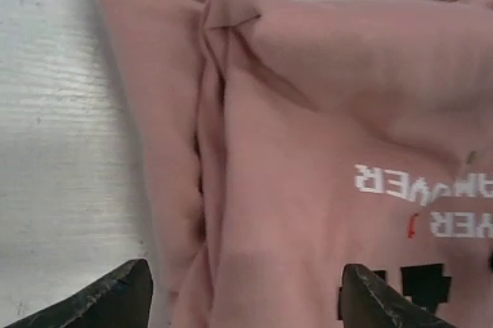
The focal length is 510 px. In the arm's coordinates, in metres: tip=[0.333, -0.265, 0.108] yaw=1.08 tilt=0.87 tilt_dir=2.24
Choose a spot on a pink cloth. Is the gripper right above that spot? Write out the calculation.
Pink cloth: at (321, 134)
Going straight down, the gripper lands at: (188, 244)
Error right in the picture ≈ 0.055 m
Error up in the picture ≈ 0.044 m
Picture right, in the arm's axes = (cos(yaw), sin(yaw)) = (cos(1.08), sin(1.08)) = (0.471, 0.882)
Picture up, in the arm's axes = (-sin(yaw), cos(yaw)) = (-0.882, 0.471)
Move = error right × picture right + error up × picture up = 0.055 × (0.471, 0.882) + 0.044 × (-0.882, 0.471) = (-0.013, 0.069) m
New position = tip + move = (0.333, -0.265) + (-0.013, 0.069) = (0.320, -0.196) m
Length of the move = √((-0.013)² + 0.069²) = 0.070 m
Lined up (within 0.02 m)? 0.070 ≥ 0.02, so no
